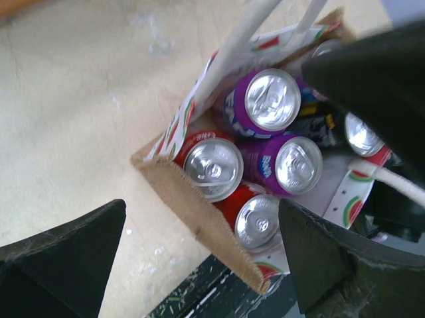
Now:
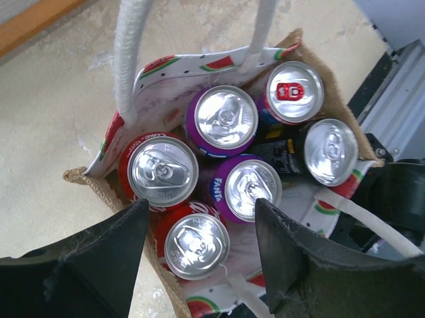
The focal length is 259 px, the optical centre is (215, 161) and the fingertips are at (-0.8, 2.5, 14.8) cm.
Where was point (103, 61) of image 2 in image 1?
[144, 21]
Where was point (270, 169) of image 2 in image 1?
[312, 145]
